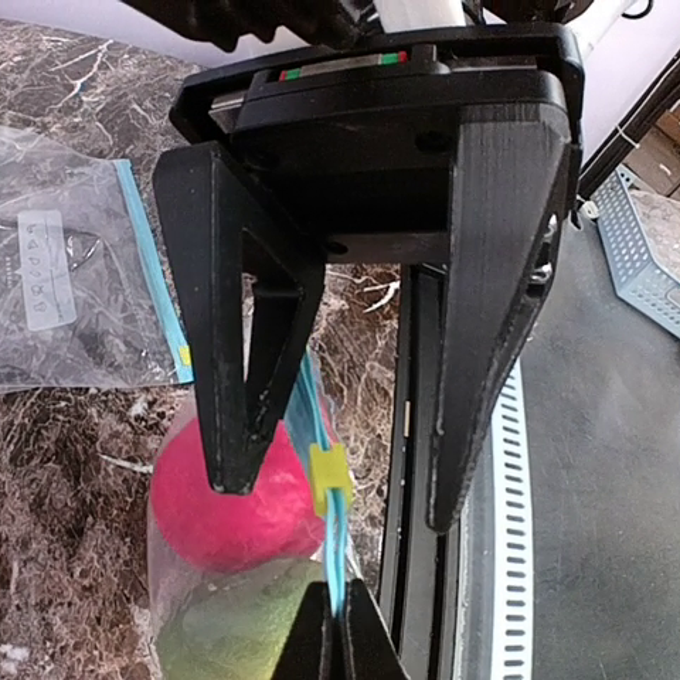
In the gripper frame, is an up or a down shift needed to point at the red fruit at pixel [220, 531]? down
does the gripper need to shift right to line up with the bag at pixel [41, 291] no
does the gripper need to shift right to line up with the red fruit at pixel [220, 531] no
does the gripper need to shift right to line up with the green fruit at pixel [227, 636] no
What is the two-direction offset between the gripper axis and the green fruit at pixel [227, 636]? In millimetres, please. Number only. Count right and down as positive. [-30, 33]
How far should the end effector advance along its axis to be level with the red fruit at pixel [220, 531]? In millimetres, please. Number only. 50
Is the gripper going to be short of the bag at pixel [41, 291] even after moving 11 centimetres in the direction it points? yes
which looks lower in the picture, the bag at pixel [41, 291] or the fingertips the fingertips
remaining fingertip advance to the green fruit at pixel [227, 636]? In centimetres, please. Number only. 0.9
